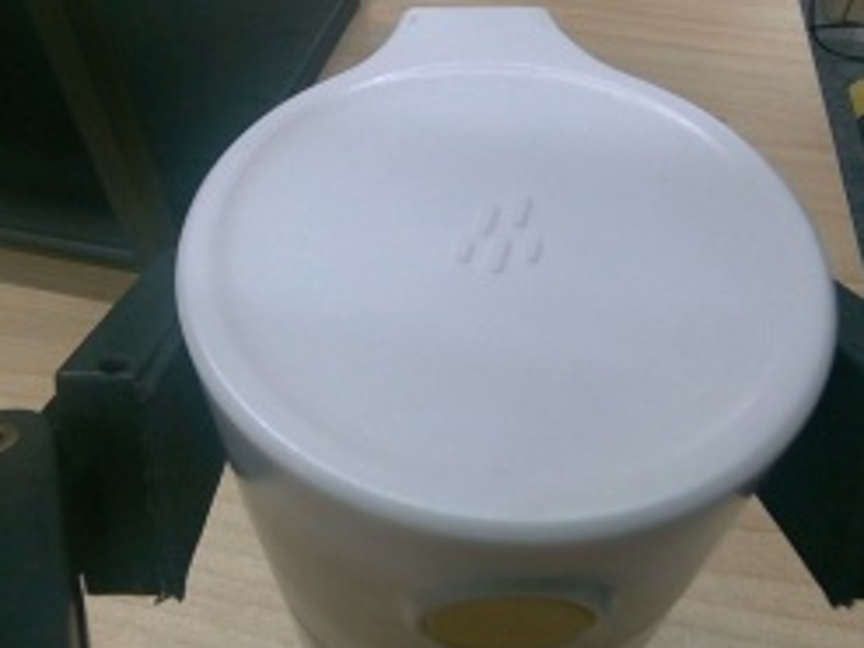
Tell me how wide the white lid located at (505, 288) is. roughly 2.2 inches
